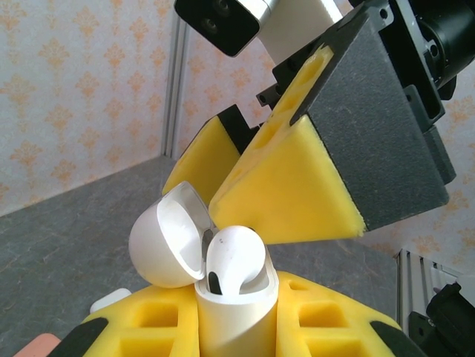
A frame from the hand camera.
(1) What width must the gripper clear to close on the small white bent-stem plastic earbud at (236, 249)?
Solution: Approximately 0.6 in.
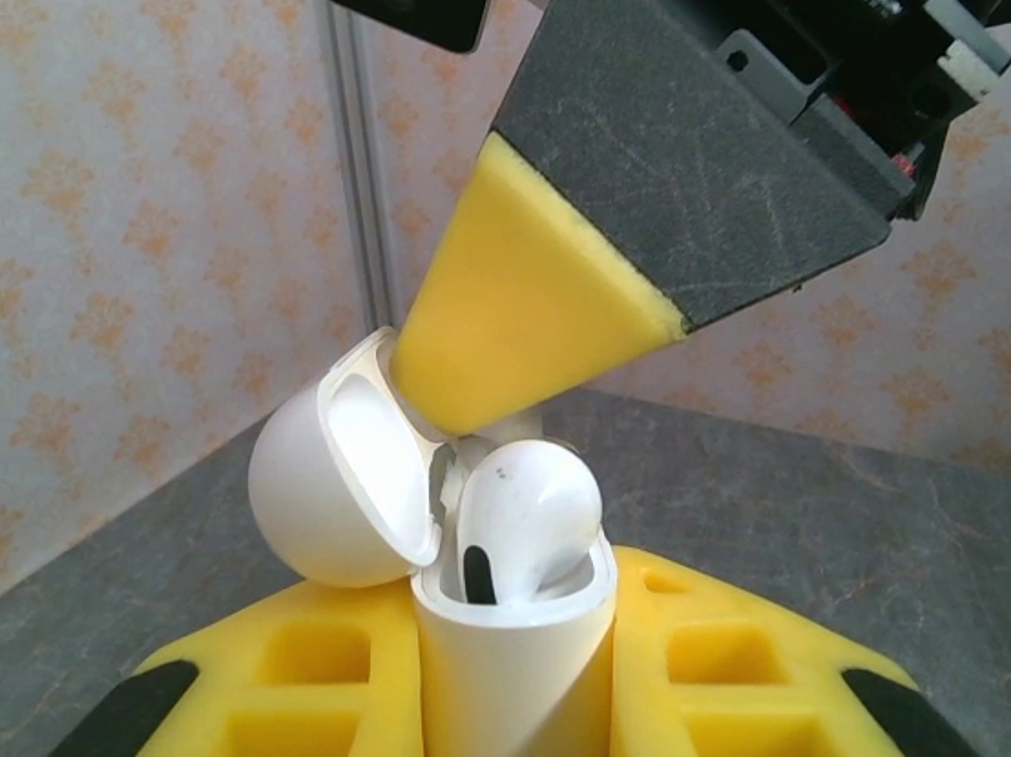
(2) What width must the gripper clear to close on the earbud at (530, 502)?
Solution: Approximately 0.6 in.
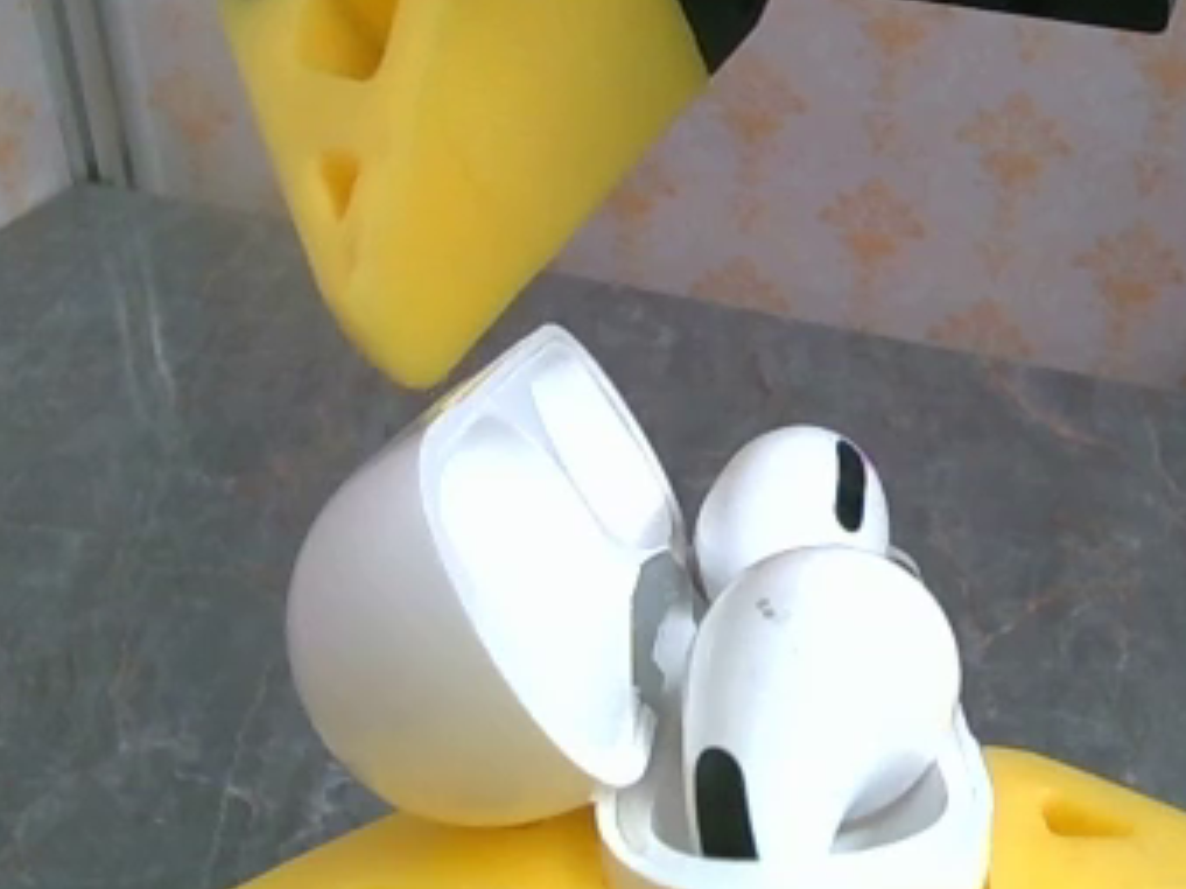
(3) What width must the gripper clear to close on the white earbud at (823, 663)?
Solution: Approximately 0.6 in.
